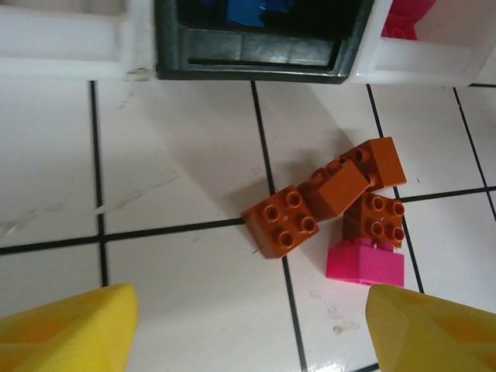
**Suppose someone exchanges the positions of the pink lego @ (355, 261) and the orange-brown brick @ (280, 222); where would the pink lego @ (355, 261) sit relative to the orange-brown brick @ (280, 222) in the photo, right or left?**
Left

**If this camera image were flipped horizontally twice, which side of the orange-brown brick @ (280, 222) would the pink lego @ (355, 261) be on: right or left?**
Right

